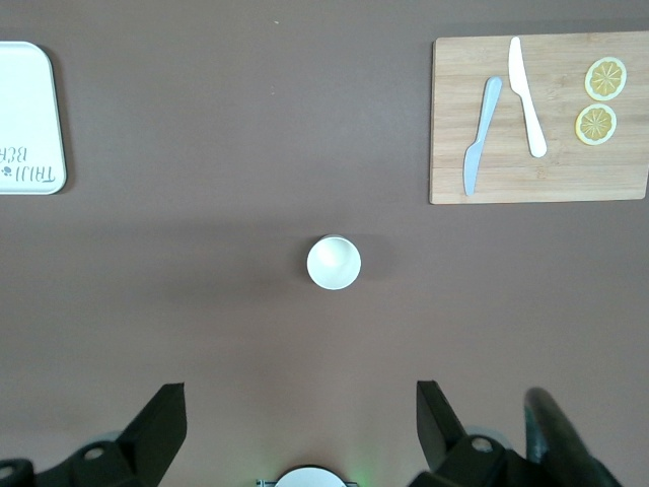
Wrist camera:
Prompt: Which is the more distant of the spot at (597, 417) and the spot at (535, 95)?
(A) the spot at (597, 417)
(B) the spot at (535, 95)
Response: (A) the spot at (597, 417)

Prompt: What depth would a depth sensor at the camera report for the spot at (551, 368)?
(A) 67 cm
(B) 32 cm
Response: (A) 67 cm

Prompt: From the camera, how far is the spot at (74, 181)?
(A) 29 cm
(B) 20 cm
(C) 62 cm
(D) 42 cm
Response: (C) 62 cm

